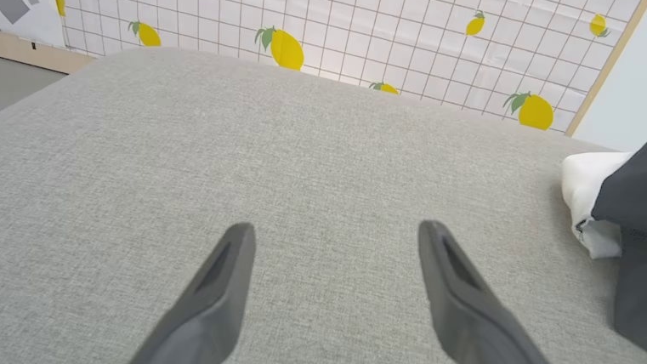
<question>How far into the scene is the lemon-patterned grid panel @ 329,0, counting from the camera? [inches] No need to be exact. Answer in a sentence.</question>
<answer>Measured from the camera, the lemon-patterned grid panel @ 329,0 is 35 inches away.</answer>
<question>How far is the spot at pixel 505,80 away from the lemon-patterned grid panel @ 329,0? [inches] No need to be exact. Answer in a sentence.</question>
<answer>The distance of the spot at pixel 505,80 from the lemon-patterned grid panel @ 329,0 is about 16 inches.</answer>
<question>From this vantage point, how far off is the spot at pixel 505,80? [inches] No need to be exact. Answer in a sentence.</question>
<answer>The spot at pixel 505,80 lies at roughly 36 inches from the camera.</answer>
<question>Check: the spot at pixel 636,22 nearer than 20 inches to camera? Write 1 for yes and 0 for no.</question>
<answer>0</answer>
